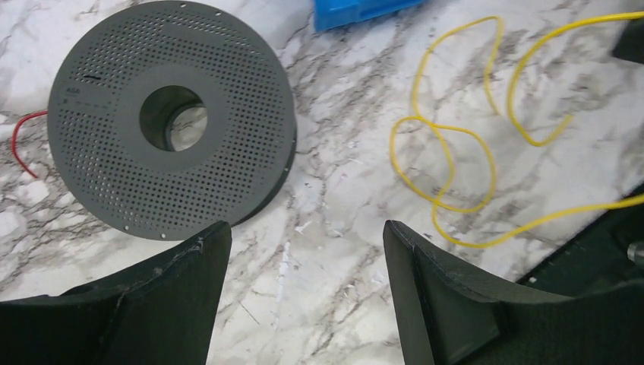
- If I widen the canvas only on the side where the dark grey perforated spool lies relative to the gripper, do I extend the right or left edge?
- Left
- Of left or right, which half of the picture lacks the dark grey perforated spool?
- Right
